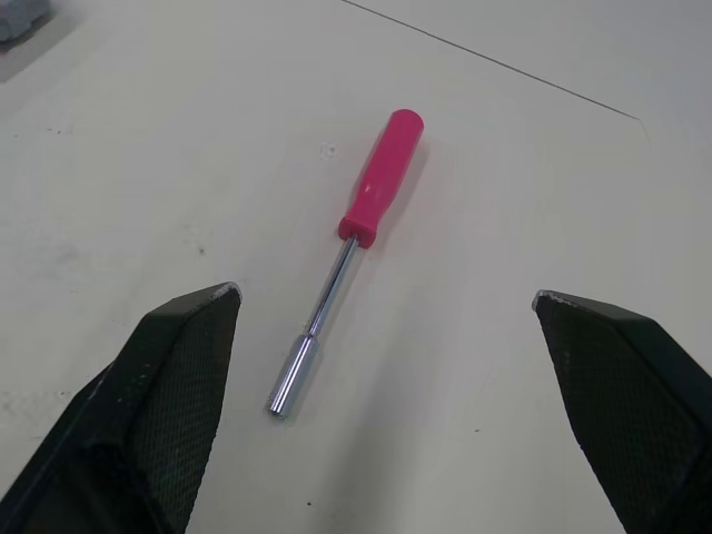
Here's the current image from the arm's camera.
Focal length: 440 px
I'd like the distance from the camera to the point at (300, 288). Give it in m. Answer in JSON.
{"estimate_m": 0.186}

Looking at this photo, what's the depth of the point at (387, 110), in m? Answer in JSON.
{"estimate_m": 0.250}

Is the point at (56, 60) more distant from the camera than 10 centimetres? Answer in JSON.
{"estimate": true}

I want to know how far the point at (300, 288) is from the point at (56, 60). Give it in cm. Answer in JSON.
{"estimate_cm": 17.8}

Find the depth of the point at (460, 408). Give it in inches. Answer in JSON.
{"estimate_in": 6.7}

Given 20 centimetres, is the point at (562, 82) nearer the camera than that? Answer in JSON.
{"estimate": false}

